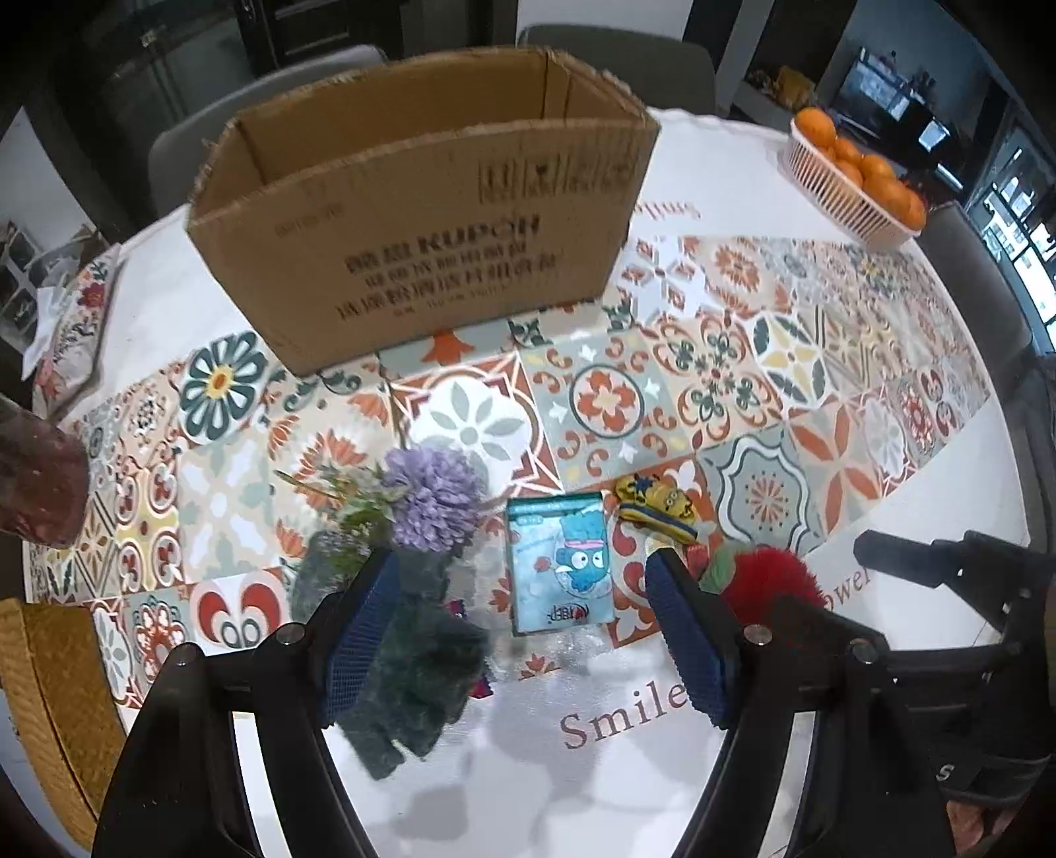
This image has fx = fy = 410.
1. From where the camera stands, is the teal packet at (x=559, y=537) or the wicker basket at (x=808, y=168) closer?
teal packet
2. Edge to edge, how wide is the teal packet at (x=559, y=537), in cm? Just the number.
5.2
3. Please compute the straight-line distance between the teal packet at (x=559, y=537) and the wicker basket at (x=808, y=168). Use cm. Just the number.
59.9
